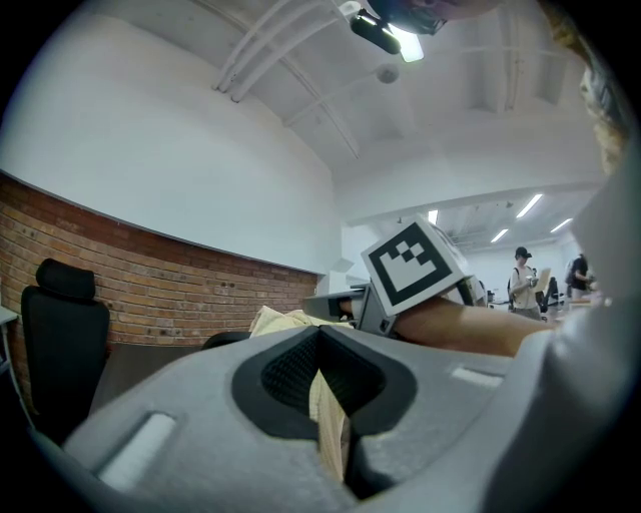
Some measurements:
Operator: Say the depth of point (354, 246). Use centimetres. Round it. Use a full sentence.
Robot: In camera coordinates, point (354, 246) has a depth of 217 centimetres.
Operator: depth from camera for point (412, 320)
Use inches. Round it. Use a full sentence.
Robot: Point (412, 320) is at a depth of 4 inches.
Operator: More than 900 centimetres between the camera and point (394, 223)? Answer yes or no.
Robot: No.
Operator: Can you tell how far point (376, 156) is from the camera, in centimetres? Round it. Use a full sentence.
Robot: The camera is separated from point (376, 156) by 187 centimetres.
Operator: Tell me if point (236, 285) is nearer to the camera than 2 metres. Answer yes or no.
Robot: Yes.
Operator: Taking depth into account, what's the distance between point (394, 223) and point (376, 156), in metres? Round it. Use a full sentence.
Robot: The distance separating point (394, 223) and point (376, 156) is roughly 2.38 metres.
